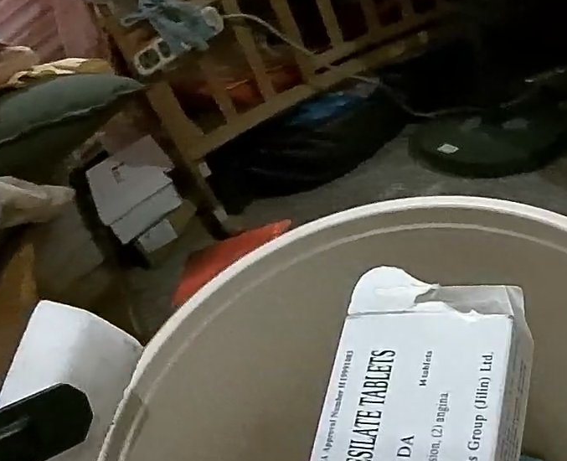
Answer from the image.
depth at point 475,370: 10.4 cm
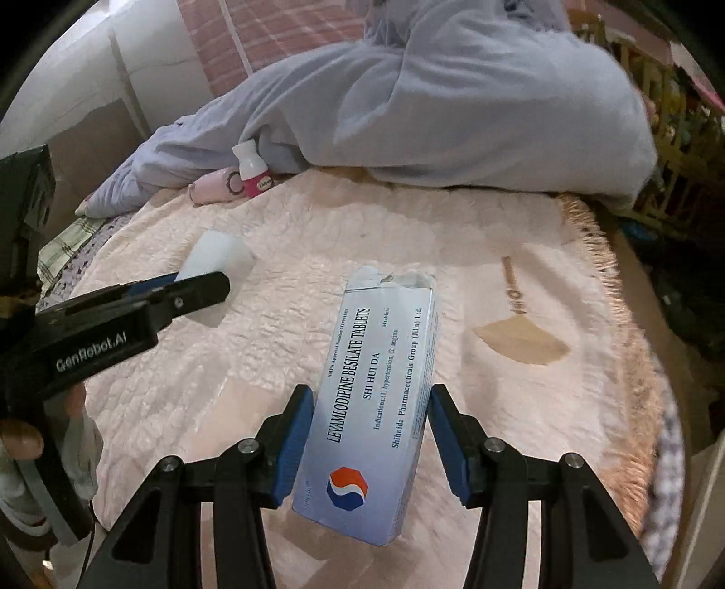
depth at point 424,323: 11.1 cm
